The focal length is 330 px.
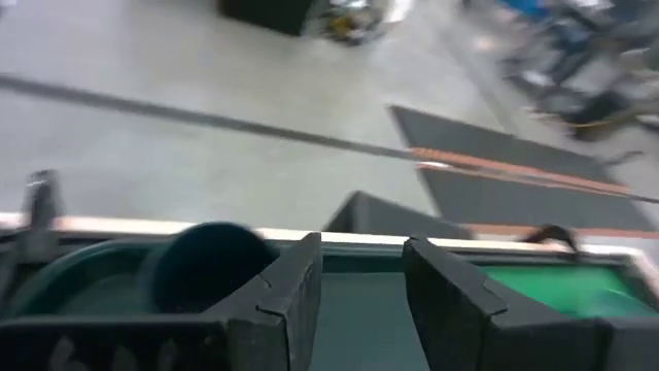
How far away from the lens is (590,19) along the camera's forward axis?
3218 millimetres

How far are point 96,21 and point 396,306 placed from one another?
213.8 cm

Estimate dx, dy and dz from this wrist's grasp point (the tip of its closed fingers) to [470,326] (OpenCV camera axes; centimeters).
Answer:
(1.6, 0.7, -4.6)

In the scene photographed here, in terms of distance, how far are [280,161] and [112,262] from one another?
139.1 centimetres

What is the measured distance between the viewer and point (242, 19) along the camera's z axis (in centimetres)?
226.2

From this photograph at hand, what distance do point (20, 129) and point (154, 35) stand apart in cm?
92.5

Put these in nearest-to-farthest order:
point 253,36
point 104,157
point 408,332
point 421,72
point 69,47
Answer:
1. point 408,332
2. point 104,157
3. point 69,47
4. point 253,36
5. point 421,72

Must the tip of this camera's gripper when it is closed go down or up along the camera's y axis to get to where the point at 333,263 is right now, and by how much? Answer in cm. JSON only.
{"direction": "down", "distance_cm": 5.7}

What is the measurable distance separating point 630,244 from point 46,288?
3359mm

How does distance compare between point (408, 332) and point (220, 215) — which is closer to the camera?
point (408, 332)

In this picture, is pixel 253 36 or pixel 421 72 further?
pixel 421 72

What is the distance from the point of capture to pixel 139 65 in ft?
5.428

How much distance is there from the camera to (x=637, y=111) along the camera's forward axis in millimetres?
3058

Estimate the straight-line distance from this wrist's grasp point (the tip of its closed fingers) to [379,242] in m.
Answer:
0.280

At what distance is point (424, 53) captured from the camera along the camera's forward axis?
11.034ft

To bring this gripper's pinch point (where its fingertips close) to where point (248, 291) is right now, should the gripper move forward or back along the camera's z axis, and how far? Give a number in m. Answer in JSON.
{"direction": "back", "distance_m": 0.042}

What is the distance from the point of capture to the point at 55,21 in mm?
1604

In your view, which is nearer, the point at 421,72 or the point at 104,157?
the point at 104,157

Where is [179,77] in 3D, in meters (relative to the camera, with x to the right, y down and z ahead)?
(-0.793, -0.575, 1.722)

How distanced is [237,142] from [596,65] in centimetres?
376.9

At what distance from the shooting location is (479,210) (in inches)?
79.34

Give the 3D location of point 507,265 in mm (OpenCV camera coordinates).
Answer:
(254, 112, 482)

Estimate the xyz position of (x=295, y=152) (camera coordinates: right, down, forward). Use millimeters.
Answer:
(-193, -188, 1721)

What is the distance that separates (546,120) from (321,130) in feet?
9.389

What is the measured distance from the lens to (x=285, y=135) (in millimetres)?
1776

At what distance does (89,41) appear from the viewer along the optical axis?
1.616 metres

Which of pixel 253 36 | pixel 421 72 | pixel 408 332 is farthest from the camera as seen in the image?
pixel 421 72
